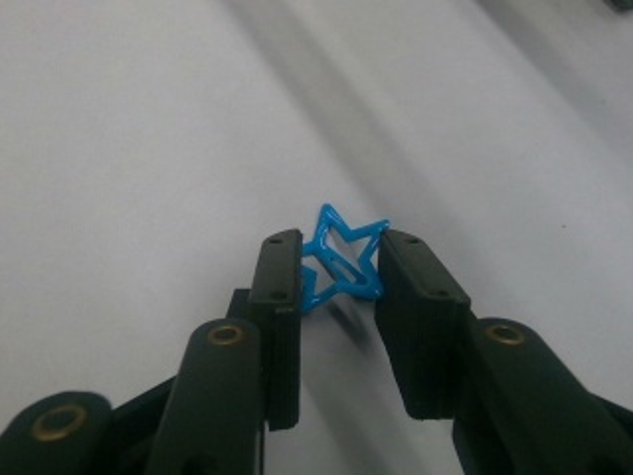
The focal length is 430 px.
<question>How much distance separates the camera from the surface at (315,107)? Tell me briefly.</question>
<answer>About 12.8 cm.</answer>
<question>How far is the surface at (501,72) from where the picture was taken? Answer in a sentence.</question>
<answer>The depth is 13.6 cm.</answer>
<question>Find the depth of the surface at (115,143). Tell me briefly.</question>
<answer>Approximately 12.0 cm.</answer>
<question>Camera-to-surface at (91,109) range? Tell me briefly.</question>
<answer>Maybe 12.2 cm.</answer>
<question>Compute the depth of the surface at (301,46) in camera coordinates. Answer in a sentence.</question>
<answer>I'd say 13.4 cm.</answer>
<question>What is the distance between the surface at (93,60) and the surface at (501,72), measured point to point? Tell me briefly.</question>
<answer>Approximately 12.6 cm.</answer>
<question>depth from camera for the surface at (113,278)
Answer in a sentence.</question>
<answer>It's about 10.9 cm away.</answer>
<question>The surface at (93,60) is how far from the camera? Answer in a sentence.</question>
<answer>Its depth is about 12.7 cm.</answer>
